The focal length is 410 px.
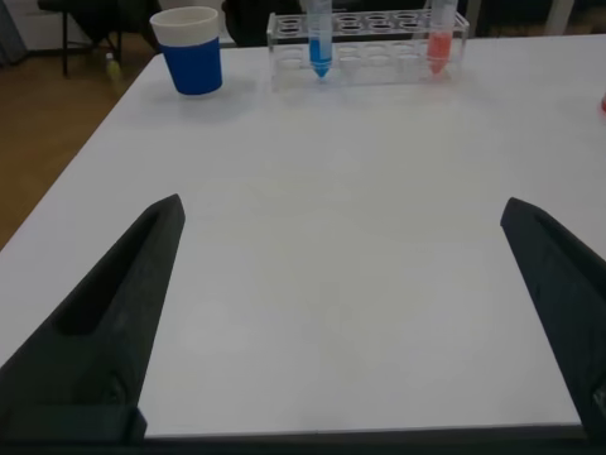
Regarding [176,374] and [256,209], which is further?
[256,209]

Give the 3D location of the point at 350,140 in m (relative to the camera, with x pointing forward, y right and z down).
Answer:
(0.422, 0.049, -0.090)

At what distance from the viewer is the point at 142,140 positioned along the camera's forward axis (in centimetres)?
44.1

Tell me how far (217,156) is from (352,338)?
0.799ft

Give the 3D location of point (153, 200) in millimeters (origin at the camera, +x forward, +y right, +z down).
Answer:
(365, -133, -24)

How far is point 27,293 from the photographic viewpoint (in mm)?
291

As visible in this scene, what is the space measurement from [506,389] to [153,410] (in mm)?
195

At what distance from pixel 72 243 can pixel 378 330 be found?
9.77 inches

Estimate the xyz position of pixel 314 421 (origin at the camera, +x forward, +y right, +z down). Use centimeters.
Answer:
(21.5, 0.7, 10.3)

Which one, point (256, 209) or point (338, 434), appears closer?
point (338, 434)

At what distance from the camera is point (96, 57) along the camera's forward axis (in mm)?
2710

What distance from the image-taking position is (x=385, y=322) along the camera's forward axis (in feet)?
0.847

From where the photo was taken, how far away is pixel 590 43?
23.27 inches

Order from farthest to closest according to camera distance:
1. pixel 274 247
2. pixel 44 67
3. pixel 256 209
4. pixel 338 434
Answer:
pixel 44 67
pixel 256 209
pixel 274 247
pixel 338 434

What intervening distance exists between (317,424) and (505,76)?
1.641 feet

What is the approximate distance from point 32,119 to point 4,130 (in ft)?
0.447

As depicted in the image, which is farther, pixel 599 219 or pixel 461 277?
pixel 599 219

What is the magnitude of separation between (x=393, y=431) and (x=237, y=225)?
0.192 metres

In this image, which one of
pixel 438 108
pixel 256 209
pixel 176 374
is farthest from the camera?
pixel 438 108

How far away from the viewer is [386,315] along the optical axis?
0.861ft

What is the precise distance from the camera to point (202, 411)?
0.223 m

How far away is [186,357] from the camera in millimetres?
248

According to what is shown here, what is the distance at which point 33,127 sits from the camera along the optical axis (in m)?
2.033
